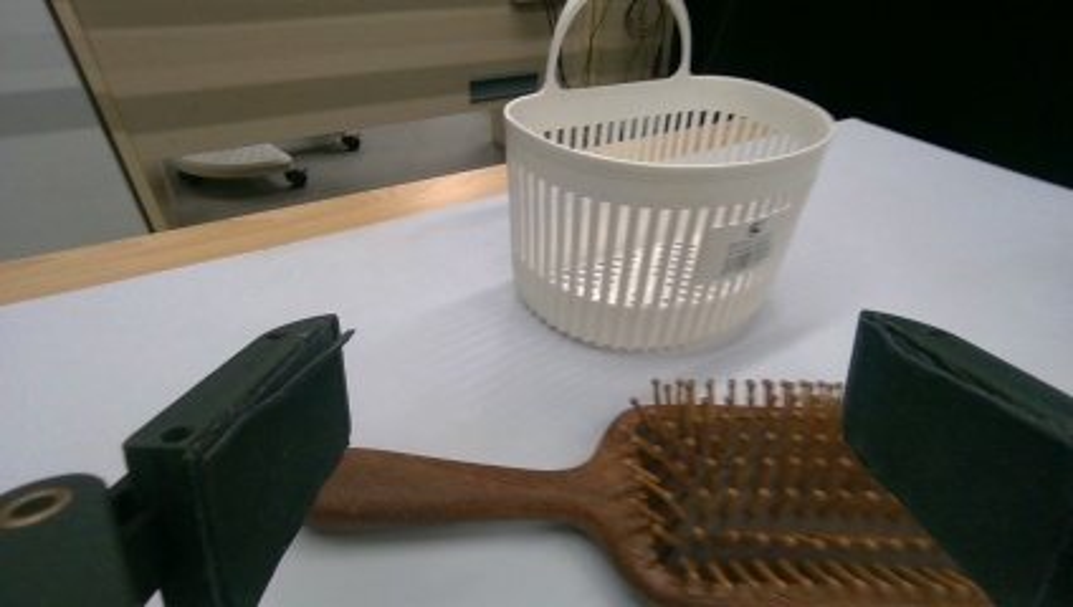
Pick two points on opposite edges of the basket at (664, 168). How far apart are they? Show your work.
Physical span ≈ 15.2 cm
Edges: (512, 102), (780, 260)
Span in the image = √((780 − 512)² + (260 − 102)²) = 311 px
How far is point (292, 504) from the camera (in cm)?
7.5
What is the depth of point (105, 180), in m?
1.112
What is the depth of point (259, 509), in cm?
6.7
